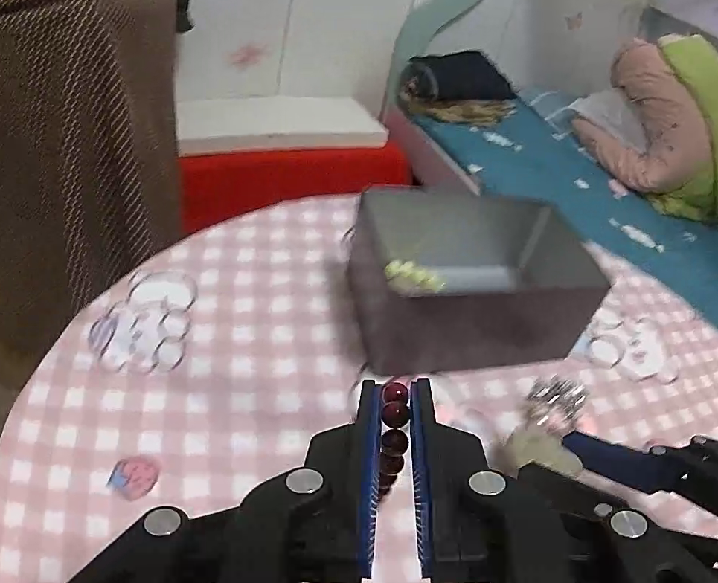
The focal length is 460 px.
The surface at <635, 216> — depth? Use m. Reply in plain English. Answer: Relative to the camera, the surface at <635, 216> sits at a depth of 1.14 m.
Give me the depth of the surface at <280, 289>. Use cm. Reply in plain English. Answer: Relative to the camera, the surface at <280, 289> sits at a depth of 31 cm.
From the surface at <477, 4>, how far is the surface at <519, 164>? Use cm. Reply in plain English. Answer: The surface at <477, 4> and the surface at <519, 164> are 67 cm apart.
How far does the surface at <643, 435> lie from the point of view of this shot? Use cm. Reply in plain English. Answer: The z-distance from the camera to the surface at <643, 435> is 25 cm.
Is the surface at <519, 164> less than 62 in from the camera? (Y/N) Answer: Y
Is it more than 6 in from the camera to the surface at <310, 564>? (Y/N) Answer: N
